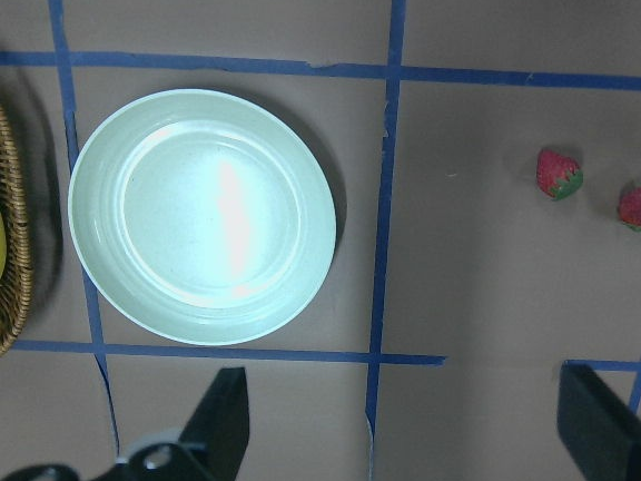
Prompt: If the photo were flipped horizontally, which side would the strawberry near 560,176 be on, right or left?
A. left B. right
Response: A. left

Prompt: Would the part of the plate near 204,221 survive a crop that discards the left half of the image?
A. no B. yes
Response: A. no

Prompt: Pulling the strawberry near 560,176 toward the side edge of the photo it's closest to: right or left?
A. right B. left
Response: A. right

